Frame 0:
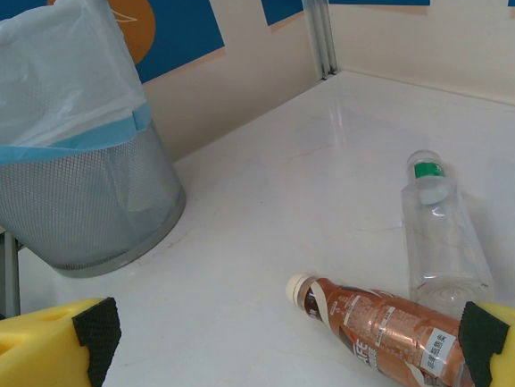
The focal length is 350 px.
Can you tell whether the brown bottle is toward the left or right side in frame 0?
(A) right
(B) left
(A) right
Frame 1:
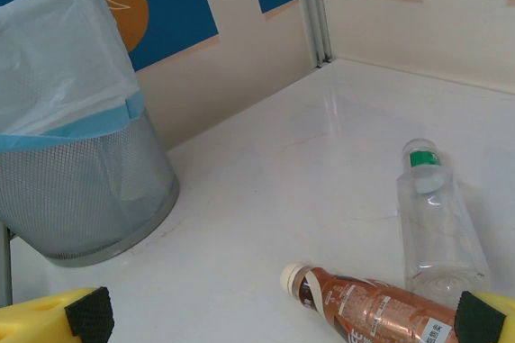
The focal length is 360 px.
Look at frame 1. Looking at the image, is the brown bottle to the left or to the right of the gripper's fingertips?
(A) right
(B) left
(A) right
